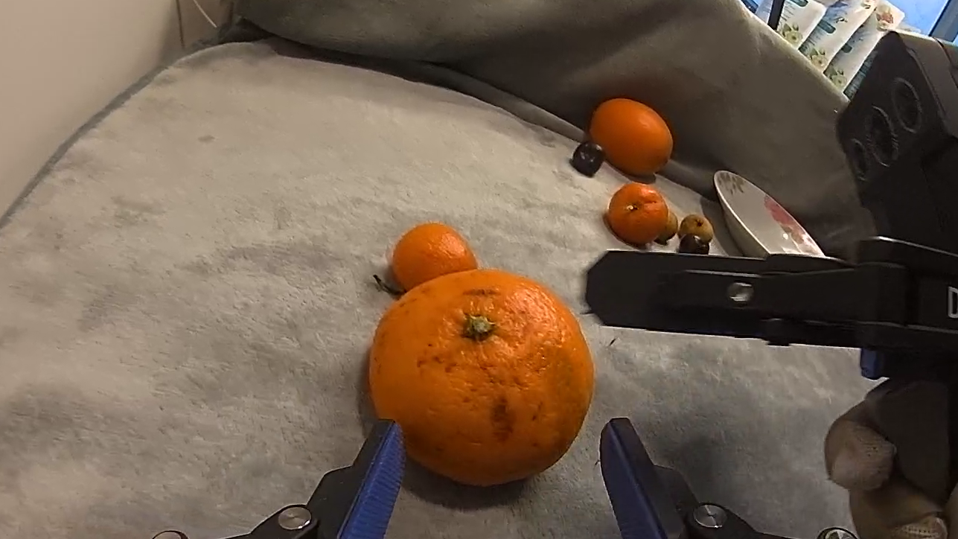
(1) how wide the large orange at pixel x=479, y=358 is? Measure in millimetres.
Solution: 67
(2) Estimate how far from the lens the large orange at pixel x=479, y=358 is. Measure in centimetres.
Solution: 12.4
